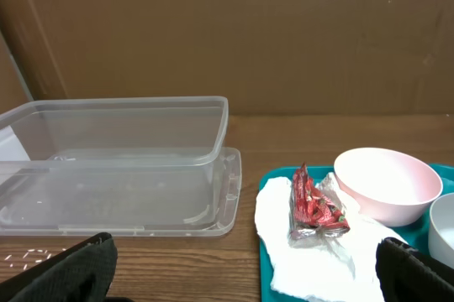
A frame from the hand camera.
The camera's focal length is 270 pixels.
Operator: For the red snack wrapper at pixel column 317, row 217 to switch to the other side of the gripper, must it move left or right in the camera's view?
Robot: left
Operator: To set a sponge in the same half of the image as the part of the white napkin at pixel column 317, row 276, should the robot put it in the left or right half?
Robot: right
